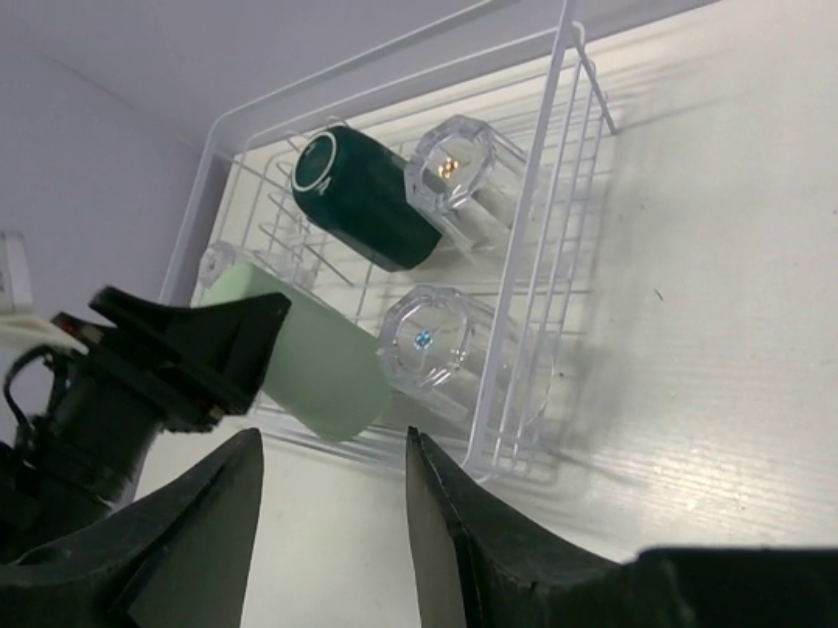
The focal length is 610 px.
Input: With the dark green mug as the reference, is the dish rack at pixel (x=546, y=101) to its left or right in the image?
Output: right
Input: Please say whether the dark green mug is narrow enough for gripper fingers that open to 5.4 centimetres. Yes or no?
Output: no
